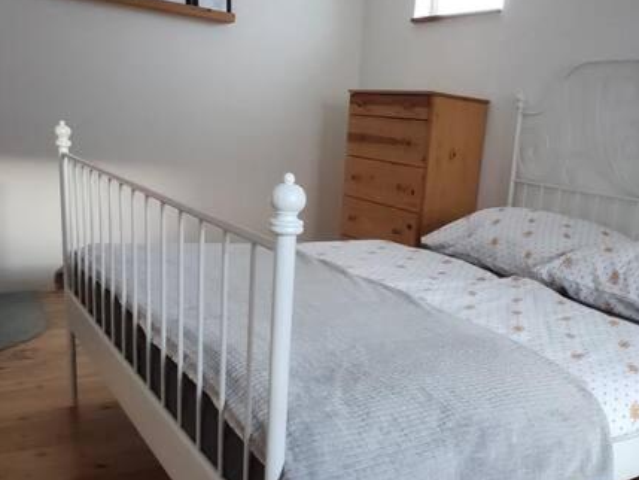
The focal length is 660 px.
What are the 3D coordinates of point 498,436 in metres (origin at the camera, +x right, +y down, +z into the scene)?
(0.34, 0.37, 1.18)

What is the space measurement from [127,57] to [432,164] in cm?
188

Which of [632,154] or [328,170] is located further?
[328,170]

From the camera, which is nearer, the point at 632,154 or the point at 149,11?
the point at 632,154

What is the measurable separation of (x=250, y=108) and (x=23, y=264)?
1.58 meters

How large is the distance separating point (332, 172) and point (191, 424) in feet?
10.7

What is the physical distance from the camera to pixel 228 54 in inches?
167

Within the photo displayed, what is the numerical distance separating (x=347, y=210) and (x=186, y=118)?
3.73ft

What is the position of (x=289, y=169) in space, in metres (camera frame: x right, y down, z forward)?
(-0.16, -0.45, 4.58)

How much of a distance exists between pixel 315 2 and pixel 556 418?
3.63 meters

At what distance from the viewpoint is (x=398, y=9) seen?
4.17 meters

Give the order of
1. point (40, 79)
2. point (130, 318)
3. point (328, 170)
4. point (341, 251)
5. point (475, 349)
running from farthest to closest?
point (328, 170)
point (40, 79)
point (341, 251)
point (130, 318)
point (475, 349)

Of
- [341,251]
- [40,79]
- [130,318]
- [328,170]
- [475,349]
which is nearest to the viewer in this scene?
[475,349]

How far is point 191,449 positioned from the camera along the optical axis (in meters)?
1.39

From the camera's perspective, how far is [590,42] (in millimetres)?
2827

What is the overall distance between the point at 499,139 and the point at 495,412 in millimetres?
2331

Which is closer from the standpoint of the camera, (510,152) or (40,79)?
(510,152)

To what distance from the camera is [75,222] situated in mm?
2736

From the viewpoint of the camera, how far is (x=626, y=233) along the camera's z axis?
2.64 metres

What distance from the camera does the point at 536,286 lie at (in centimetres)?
219

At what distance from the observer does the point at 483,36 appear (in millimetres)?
3448

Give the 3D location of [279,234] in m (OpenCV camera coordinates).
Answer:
(-0.05, 0.00, 0.96)

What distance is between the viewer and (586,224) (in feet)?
8.28
